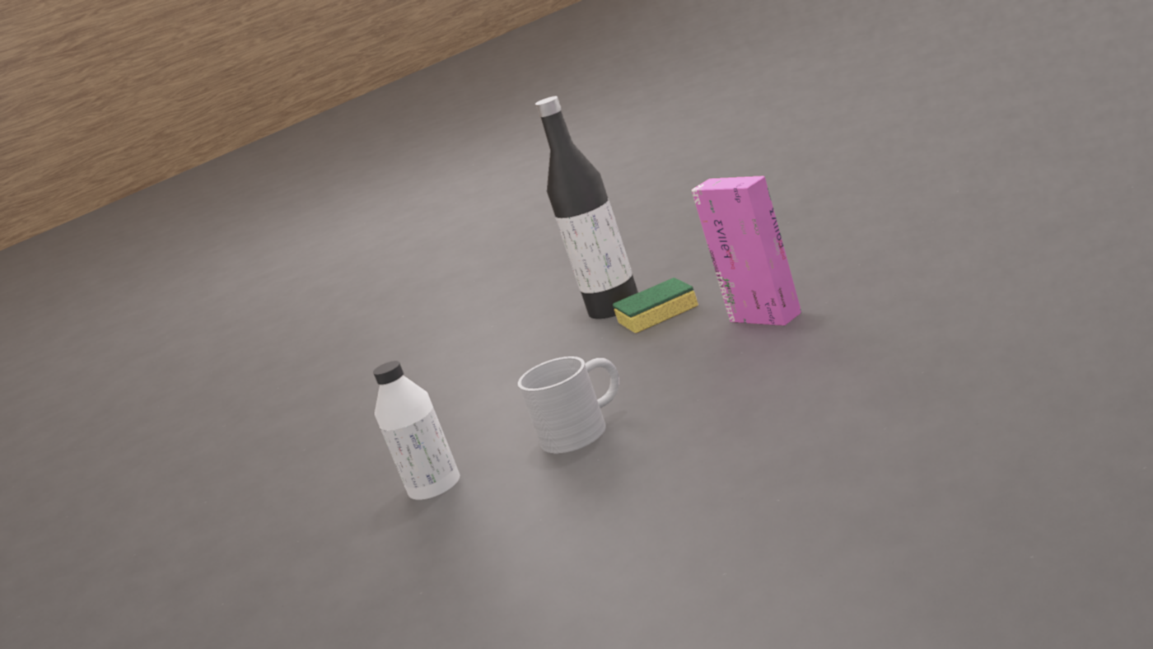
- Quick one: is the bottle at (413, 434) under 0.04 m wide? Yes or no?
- No
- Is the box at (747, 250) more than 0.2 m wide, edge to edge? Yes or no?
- No
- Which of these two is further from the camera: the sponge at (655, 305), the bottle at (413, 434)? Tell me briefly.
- The sponge is more distant.
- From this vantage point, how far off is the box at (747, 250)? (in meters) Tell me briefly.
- Estimated at 1.41 m.
